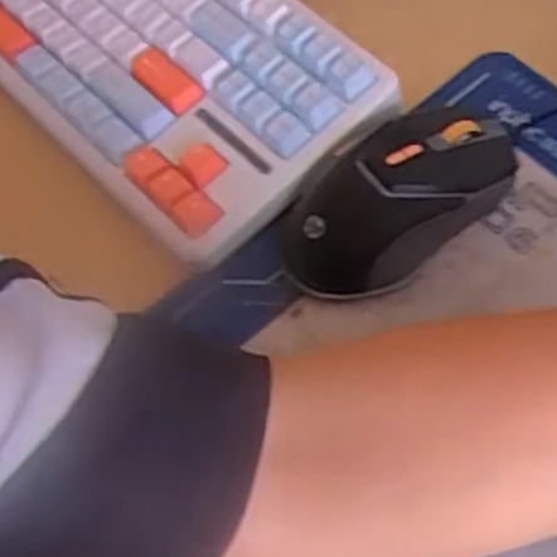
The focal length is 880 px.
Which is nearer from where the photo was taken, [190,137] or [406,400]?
[406,400]

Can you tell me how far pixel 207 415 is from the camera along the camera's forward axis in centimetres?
29.9

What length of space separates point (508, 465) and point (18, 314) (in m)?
0.161

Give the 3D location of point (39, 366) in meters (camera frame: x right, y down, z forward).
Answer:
(-0.071, 0.027, 0.279)

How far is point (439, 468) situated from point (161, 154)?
23.3 centimetres

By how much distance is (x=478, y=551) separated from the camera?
0.288 metres

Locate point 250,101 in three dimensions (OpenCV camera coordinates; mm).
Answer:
(-12, -84, 439)

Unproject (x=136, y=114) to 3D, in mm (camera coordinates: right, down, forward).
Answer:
(-68, -79, 455)

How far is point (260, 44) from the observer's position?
0.457 meters

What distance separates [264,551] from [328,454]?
0.135 ft

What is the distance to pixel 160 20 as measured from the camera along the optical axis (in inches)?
18.95

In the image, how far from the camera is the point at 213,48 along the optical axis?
1.514 feet

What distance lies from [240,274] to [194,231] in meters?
0.028

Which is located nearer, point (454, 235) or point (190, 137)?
point (454, 235)

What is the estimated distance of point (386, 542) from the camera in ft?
0.943

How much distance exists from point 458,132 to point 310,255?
0.088m

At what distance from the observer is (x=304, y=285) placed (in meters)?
0.406

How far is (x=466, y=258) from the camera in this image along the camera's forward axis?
0.403 m

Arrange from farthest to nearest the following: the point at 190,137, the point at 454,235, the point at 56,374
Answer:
the point at 190,137
the point at 454,235
the point at 56,374

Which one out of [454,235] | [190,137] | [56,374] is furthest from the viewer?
[190,137]

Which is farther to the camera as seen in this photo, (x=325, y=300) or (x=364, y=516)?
(x=325, y=300)

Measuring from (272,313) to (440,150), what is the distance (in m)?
0.107

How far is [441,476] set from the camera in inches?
10.85
